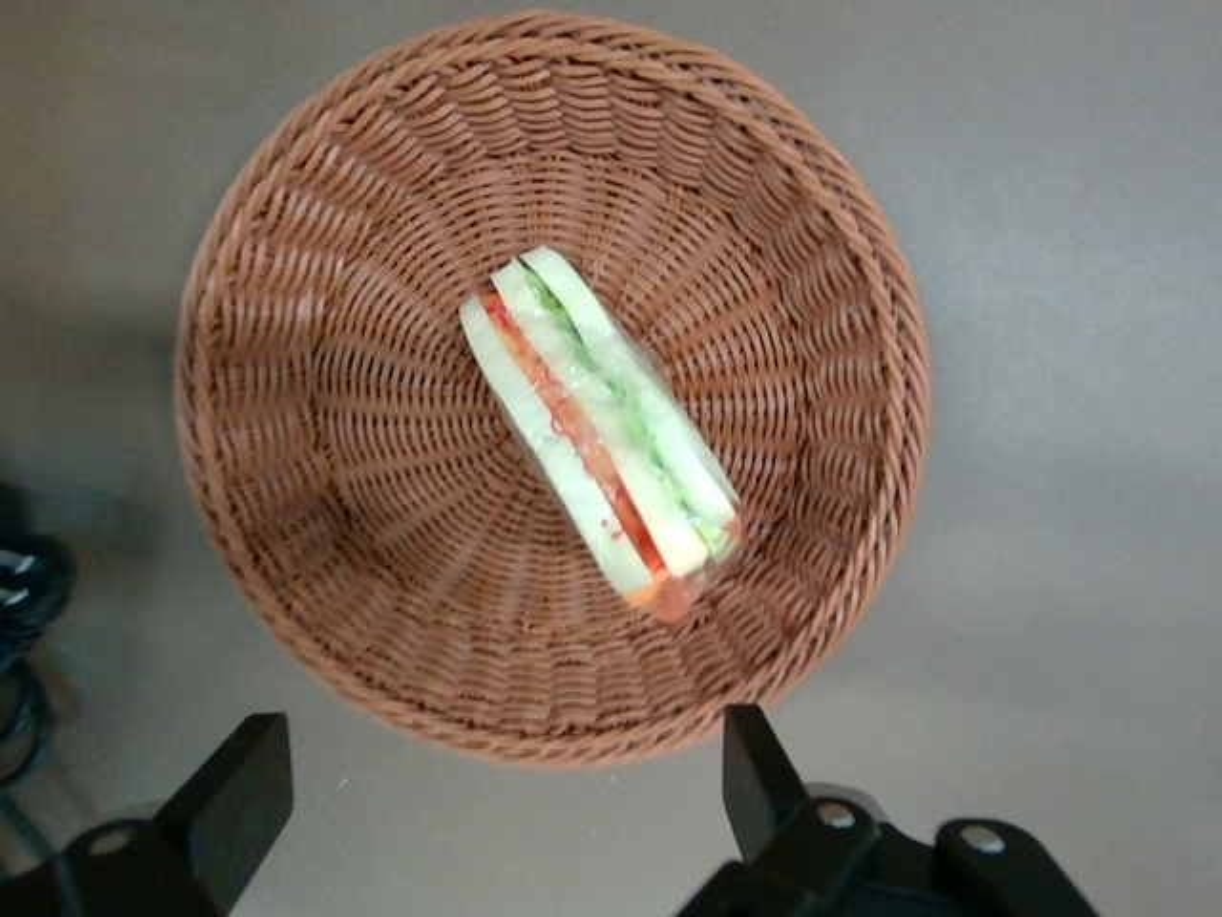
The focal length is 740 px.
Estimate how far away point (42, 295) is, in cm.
33.6
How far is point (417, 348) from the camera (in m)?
0.318
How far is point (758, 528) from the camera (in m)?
0.338
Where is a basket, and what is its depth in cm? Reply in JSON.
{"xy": [388, 530], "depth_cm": 34.4}
